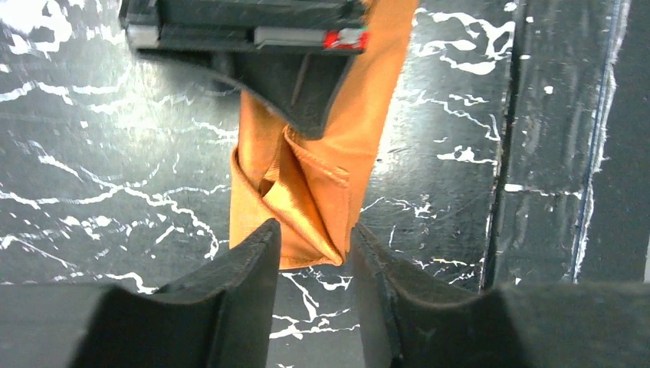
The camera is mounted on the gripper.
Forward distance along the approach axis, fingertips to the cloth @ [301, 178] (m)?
0.059 meters
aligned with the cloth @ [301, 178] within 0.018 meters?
no
